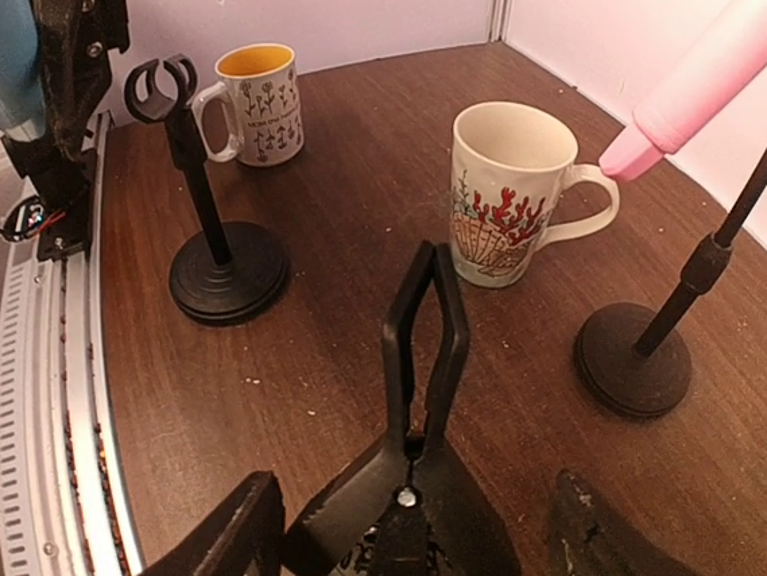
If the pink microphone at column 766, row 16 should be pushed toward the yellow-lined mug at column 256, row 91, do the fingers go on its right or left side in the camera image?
right
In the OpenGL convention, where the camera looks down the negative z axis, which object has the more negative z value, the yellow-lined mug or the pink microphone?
the yellow-lined mug
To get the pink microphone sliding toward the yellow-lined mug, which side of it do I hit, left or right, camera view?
right
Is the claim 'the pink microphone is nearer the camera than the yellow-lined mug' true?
yes
